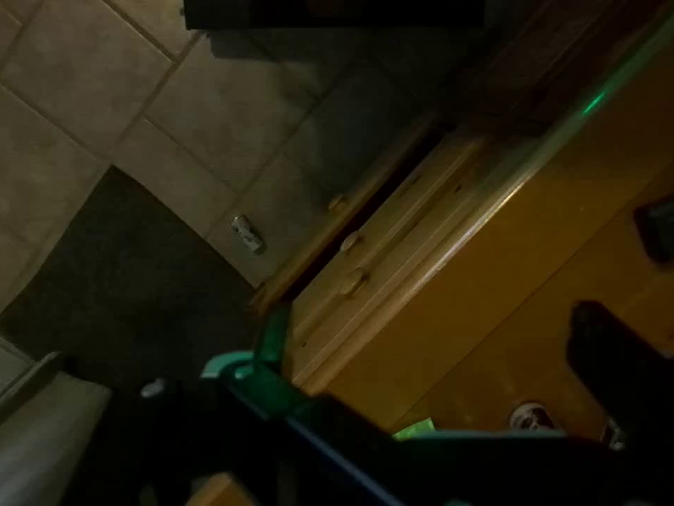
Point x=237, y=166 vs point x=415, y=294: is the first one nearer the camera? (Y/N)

N

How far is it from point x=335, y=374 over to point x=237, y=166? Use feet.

3.0

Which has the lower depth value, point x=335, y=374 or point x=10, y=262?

point x=335, y=374

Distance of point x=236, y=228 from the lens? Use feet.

4.4

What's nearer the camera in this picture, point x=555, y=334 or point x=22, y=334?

point x=555, y=334

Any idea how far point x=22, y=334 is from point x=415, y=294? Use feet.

4.6

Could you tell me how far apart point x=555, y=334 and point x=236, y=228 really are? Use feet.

3.3

